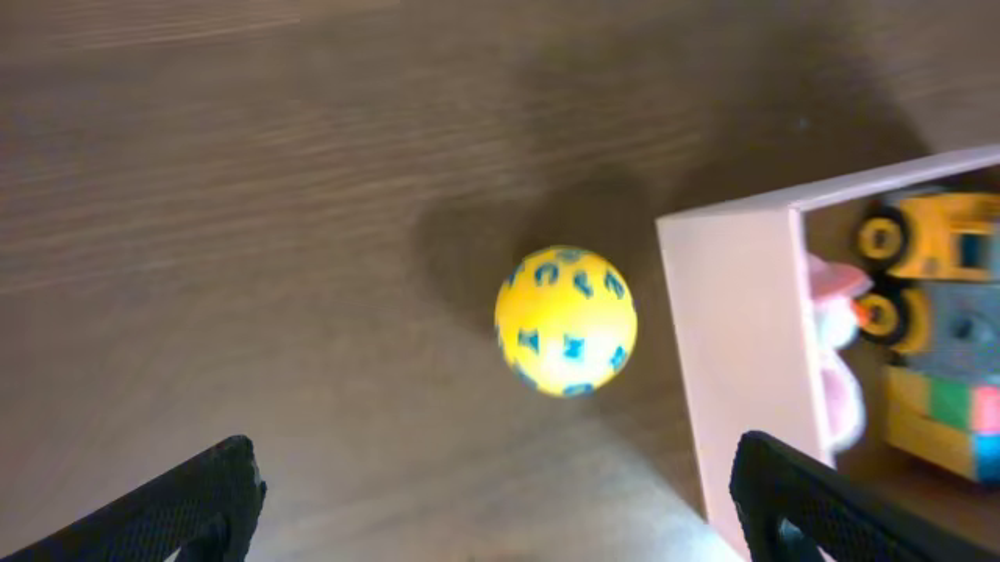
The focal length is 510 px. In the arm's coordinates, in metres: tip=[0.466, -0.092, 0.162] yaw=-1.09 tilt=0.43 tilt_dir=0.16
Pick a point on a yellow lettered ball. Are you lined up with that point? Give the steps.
Yellow lettered ball: at (567, 322)
Where the gripper would land: (453, 329)
Gap right in the image ~ 0.043 m
Gap up in the image ~ 0.011 m
Image right, in the arm's axes = (cos(yaw), sin(yaw)) = (cos(-1.09), sin(-1.09)) = (0.462, -0.887)
Image up, in the arm's axes = (-sin(yaw), cos(yaw)) = (0.887, 0.462)
Move = gap right * image right + gap up * image up = 0.043 * (0.462, -0.887) + 0.011 * (0.887, 0.462) = (0.030, -0.033) m
Goal = tip + move = (0.466, -0.092) + (0.030, -0.033) = (0.496, -0.125) m
Distance to move = sqrt(0.030**2 + (-0.033)**2) = 0.045 m
Lined up (within 0.02 m)? 0.045 >= 0.02, so no
